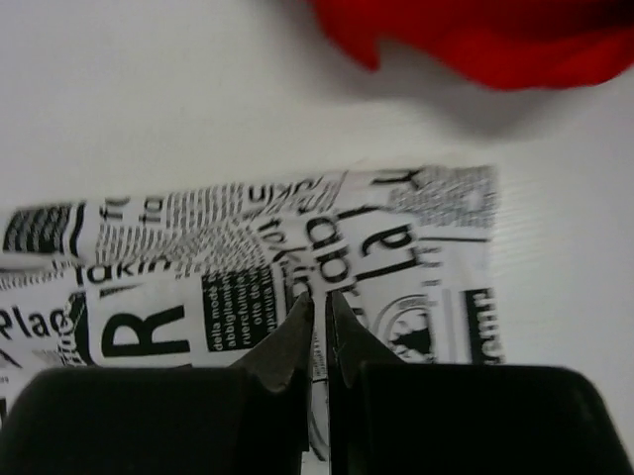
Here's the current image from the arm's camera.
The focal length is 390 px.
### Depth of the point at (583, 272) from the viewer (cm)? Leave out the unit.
25.2

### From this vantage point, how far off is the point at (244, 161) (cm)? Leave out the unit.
27.3

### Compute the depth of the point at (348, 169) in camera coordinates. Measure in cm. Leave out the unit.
26.6

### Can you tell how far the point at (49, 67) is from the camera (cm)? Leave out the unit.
29.1

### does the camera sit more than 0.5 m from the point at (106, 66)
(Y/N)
N

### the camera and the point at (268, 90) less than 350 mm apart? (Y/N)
Y

